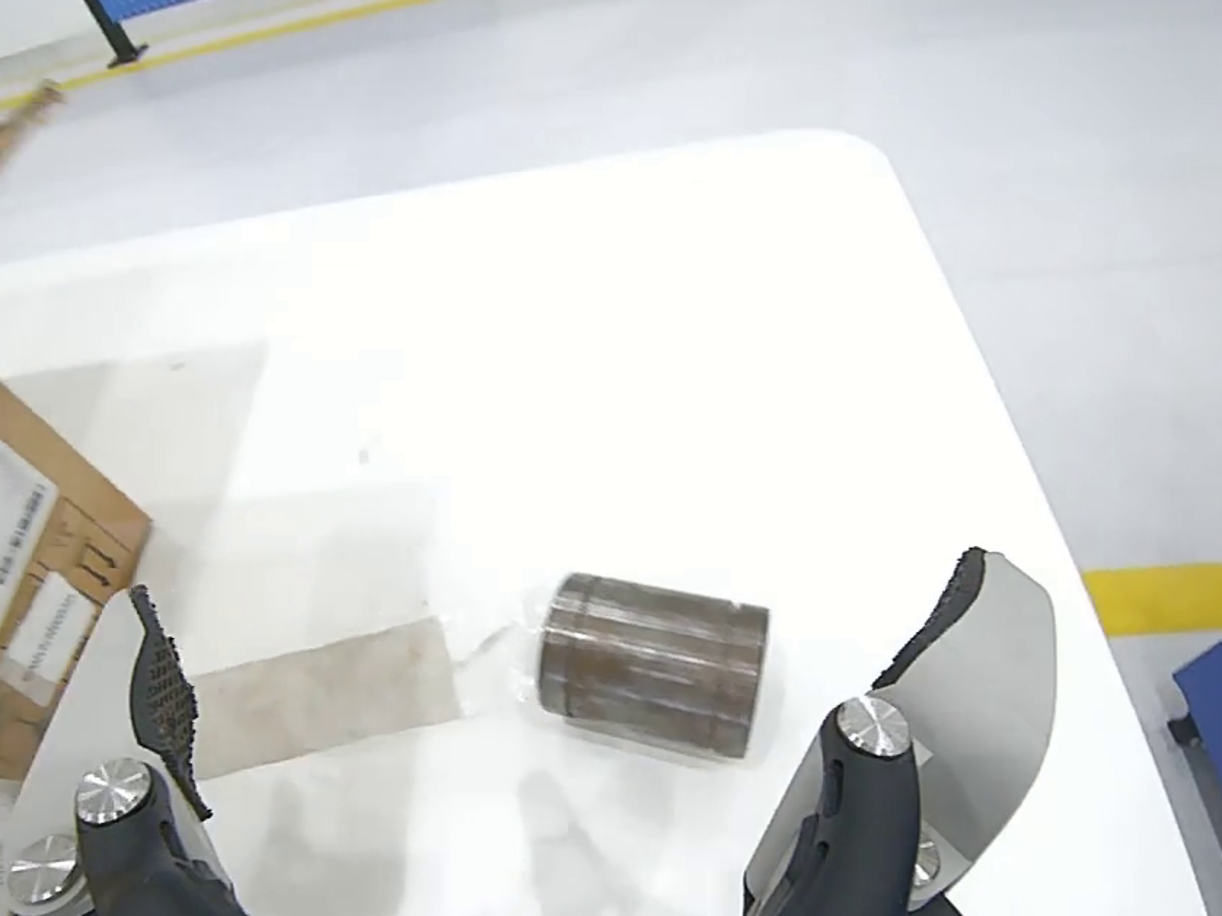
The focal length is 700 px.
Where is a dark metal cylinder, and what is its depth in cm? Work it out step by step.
Location: (654, 667)
Endpoints: (540, 646), (759, 687)
Size in pixels = √((759 - 540)² + (687 - 646)²) = 223 px
Real size ≈ 7.2 cm
Depth = focal length · real size / size in pixels = 700 · 7.2 / 223 = 22.6 cm
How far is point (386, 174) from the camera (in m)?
1.755
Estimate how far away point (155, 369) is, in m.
0.432
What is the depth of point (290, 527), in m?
0.348
